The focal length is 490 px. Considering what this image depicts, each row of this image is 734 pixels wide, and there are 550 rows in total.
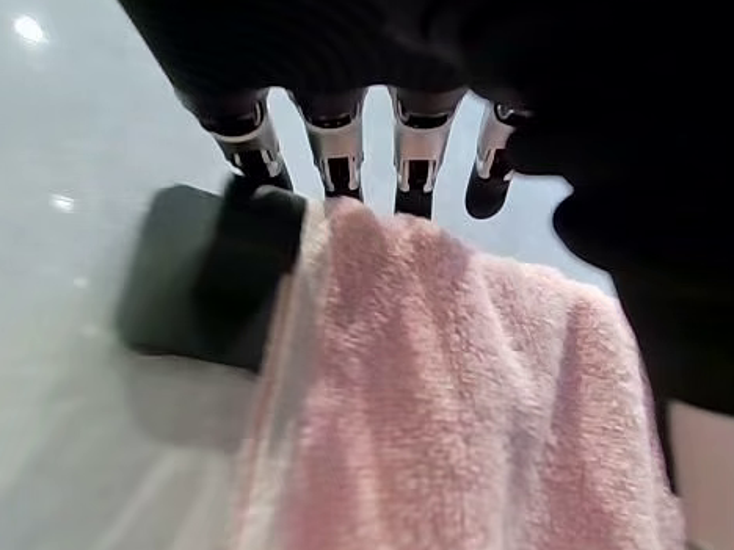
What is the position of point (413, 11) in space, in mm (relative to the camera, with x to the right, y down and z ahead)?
(6, -33, 63)

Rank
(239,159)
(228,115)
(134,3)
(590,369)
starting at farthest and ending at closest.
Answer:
1. (590,369)
2. (239,159)
3. (228,115)
4. (134,3)

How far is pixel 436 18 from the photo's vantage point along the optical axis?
63 millimetres

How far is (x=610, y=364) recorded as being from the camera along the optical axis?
0.594 feet

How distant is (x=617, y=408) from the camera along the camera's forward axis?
17.8cm

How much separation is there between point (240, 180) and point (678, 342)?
142 millimetres

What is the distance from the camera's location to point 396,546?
0.490 feet

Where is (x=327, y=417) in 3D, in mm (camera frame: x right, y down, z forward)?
(-13, 48, 163)

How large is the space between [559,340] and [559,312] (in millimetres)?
11

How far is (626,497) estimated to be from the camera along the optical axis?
6.64 inches

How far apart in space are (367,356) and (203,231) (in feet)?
0.296

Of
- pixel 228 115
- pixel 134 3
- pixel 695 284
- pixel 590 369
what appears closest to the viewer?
pixel 695 284

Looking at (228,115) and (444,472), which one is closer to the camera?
(228,115)

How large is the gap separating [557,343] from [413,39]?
0.144 metres

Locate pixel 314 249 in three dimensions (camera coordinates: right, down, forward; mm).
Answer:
(-18, -8, 170)

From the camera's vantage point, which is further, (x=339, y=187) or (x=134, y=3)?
(x=339, y=187)

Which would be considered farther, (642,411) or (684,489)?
(642,411)

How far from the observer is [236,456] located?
0.604 feet

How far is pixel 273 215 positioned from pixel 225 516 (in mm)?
109

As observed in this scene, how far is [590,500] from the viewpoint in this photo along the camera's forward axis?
0.559 ft

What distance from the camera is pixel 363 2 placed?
0.220 ft

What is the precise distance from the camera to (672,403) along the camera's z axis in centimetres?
7.7

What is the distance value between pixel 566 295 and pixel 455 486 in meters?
0.083
